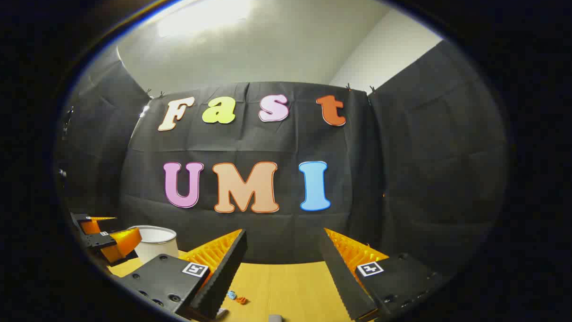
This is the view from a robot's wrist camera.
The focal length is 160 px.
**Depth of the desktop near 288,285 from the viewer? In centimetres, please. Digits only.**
39.3

